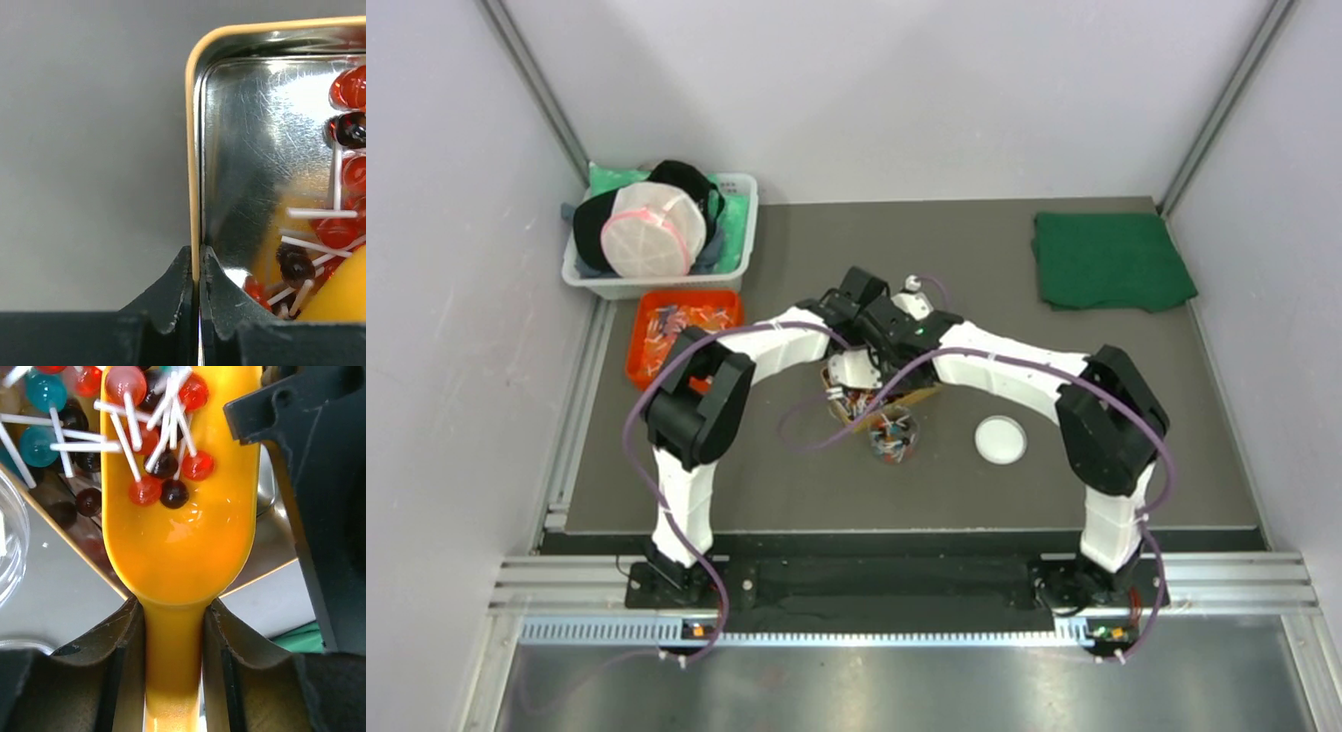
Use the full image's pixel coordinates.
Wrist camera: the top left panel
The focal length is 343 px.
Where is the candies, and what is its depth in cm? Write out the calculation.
Location: (361, 175)
Edges: (361, 157), (361, 194)
Size in pixels = 194 − 157 = 37 px
Real size ≈ 1.4 cm
Distance from the camera = focal length × real size / size in pixels = 343 × 1.4 / 37 = 13.0 cm
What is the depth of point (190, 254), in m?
0.132
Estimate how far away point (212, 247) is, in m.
0.153
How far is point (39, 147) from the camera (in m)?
0.164
